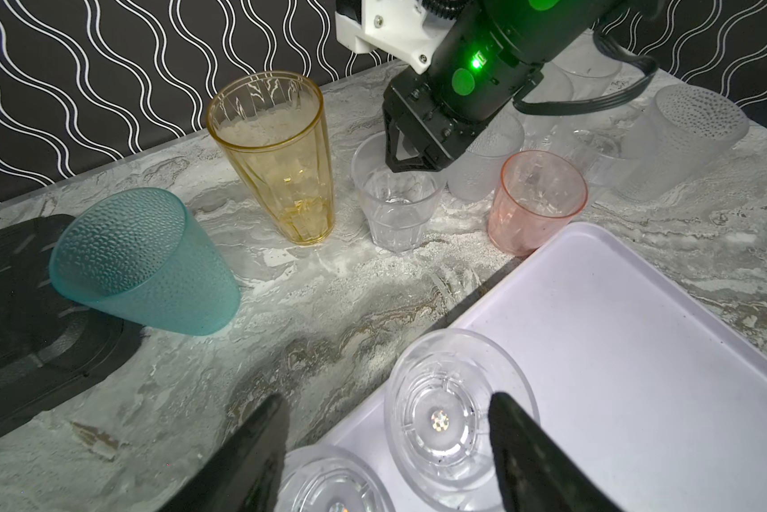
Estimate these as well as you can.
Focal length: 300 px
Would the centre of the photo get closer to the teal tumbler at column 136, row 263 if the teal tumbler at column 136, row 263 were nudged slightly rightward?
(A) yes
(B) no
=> (A)
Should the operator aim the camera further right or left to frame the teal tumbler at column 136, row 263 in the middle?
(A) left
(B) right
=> (A)
